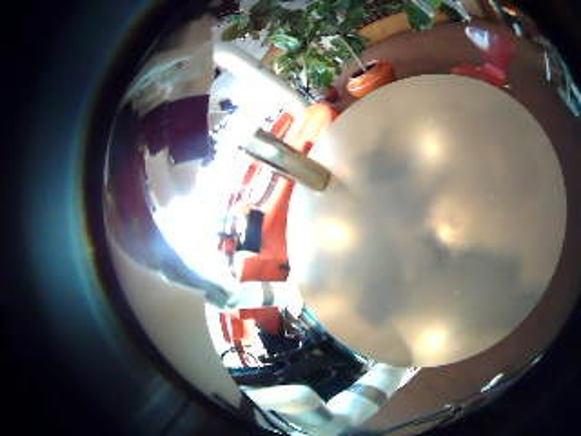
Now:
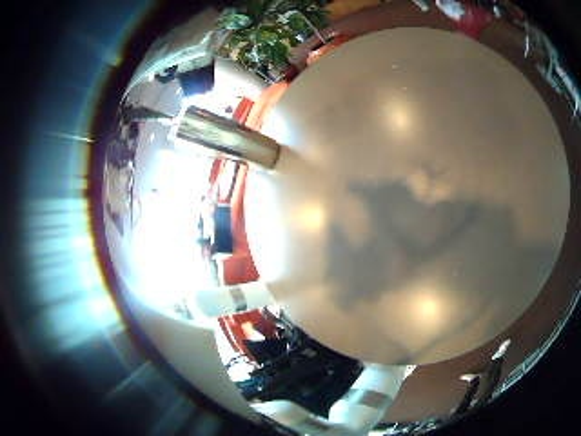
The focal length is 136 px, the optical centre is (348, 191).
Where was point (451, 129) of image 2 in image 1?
[468, 181]
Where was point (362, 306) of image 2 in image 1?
[379, 313]
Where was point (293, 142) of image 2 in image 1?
[338, 171]
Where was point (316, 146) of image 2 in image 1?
[359, 179]
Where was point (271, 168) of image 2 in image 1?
[318, 190]
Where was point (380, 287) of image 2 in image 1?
[396, 300]
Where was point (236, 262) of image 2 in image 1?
[258, 262]
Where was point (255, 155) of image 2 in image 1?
[308, 179]
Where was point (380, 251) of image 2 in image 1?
[401, 271]
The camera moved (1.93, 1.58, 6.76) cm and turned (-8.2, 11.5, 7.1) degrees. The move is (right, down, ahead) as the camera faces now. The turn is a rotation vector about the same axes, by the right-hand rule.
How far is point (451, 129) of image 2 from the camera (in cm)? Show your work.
Match in image 1: (468, 181)
Lens distortion: too large to triangulate
Depth: about 15.2 cm
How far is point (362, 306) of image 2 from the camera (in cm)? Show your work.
Match in image 1: (379, 313)
Lens distortion: too large to triangulate
Depth: about 17.3 cm
